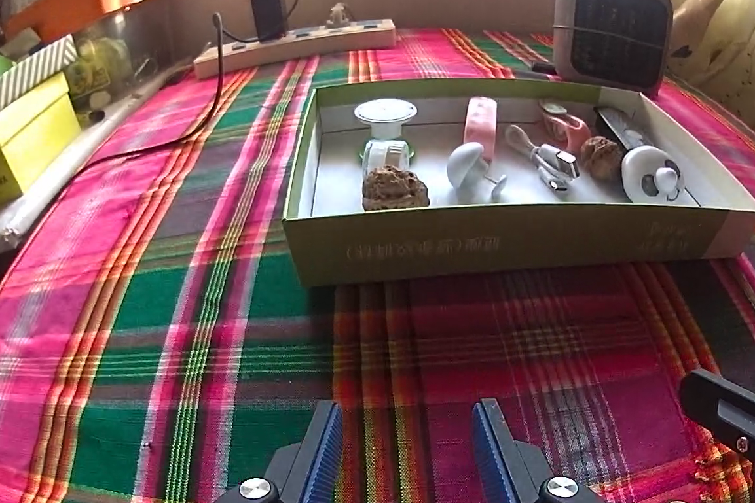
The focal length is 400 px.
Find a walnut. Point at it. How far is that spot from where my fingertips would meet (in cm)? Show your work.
Where the fingertips would meet: pixel (404, 413), depth ~ 13.1 cm
Walnut: pixel (389, 186), depth ~ 16.1 cm
Ahead = object depth - fingertip depth = 16.1 - 13.1 = 3.0 cm
Right of the fingertips ~ -0.6 cm
Down from the fingertips ~ -8.5 cm
Distance = sqrt(ahead**2 + right**2 + down**2) = sqrt(3.0**2 + (-0.6)**2 + (-8.5)**2) = 9.0 cm
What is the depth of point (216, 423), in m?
0.127
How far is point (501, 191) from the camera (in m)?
0.200
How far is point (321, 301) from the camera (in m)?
0.161
